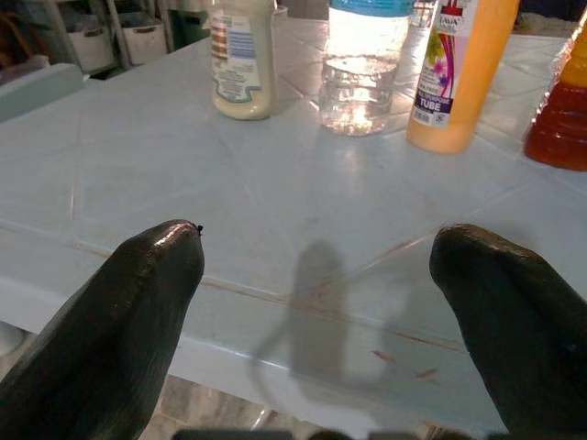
the cream bottle depth (from camera): 31.0 cm
which farther the point at 308,267 or the point at 475,140: the point at 475,140
viewer distance to the point at 282,143: 31.7 cm
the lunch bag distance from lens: not in frame
